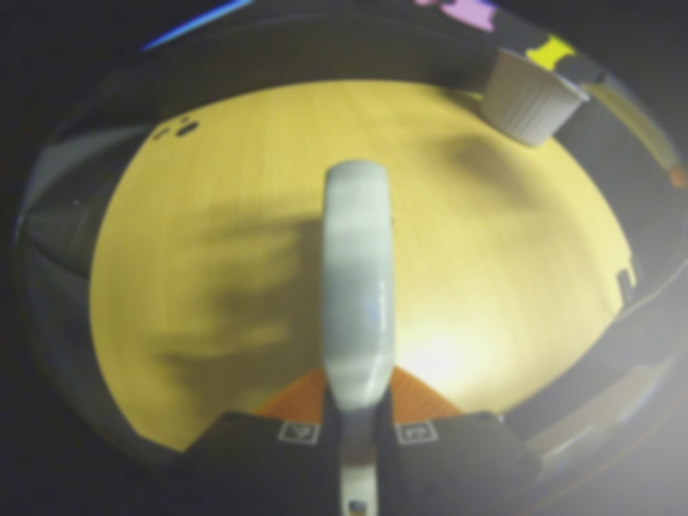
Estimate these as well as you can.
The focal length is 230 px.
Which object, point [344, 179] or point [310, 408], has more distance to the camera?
Point [344, 179]
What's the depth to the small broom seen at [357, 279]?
10.7 centimeters
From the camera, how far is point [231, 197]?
21.9 centimeters
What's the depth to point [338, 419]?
9.3 centimeters
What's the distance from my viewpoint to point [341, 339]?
10.1 centimeters
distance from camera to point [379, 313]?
10.3 centimeters
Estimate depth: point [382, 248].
11.5 centimeters
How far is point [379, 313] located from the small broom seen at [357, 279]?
2.1 centimeters
